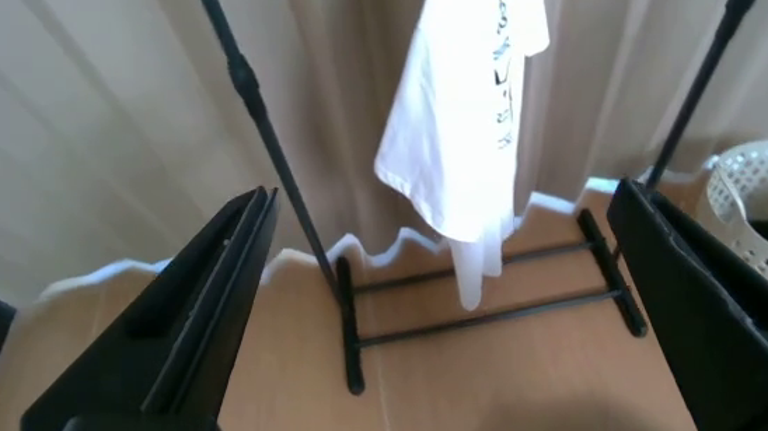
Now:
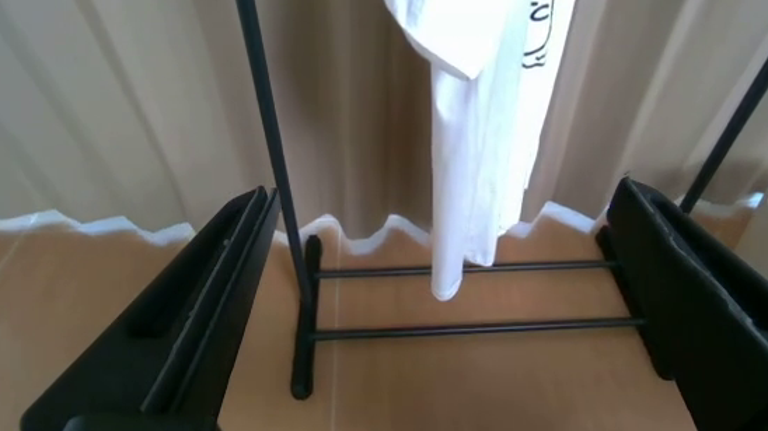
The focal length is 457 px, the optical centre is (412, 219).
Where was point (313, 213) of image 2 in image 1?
[335, 236]
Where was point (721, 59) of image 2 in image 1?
[663, 72]
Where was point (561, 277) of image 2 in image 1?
[551, 262]
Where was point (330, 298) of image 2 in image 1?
[364, 310]
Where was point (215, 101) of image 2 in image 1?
[244, 177]
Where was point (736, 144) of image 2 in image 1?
[688, 128]
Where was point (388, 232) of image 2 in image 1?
[401, 243]
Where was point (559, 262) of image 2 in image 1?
[548, 248]
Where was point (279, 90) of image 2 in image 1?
[295, 160]
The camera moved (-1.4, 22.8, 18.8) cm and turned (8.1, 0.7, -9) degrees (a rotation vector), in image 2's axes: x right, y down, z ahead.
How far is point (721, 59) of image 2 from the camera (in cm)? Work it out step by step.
Same point in image 1: (663, 72)
Lens distortion: small
With the camera's turn undone = (663, 72) rotated by (-8.1, -0.7, 9) degrees = (663, 180)
Disparity in y = 180 - 59 = 121 px
Pixels from centre = 180 - 219 = -39 px
Depth = (focal length * move down - pixels from centre * move ahead) / disparity = (457 * 22.8 - (-39) * 18.8) / 121 = (10419.6 - (-733.2)) / 121 = 11152.8 / 121 = 92.2 cm
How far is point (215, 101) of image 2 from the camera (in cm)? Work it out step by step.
Same point in image 1: (244, 177)
Lens distortion: small
With the camera's turn undone = (244, 177) rotated by (-8.1, -0.7, 9) degrees = (242, 215)
Disparity in y = 215 - 101 = 114 px
Pixels from centre = 215 - 219 = -4 px
Depth = (focal length * move down - pixels from centre * move ahead) / disparity = (457 * 22.8 - (-4) * 18.8) / 114 = (10419.6 - (-75.2)) / 114 = 10494.8 / 114 = 92.1 cm
